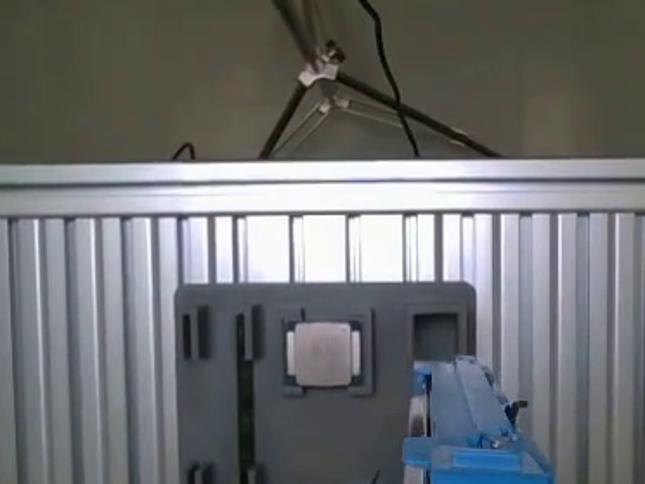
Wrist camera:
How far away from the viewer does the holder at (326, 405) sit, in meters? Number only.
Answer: 0.463
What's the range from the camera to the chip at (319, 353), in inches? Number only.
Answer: 17.8
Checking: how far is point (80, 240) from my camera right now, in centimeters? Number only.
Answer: 49.9
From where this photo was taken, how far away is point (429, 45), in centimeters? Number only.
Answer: 129.9
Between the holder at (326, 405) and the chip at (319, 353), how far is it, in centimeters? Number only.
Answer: 3.9
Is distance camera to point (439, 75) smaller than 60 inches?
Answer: Yes.
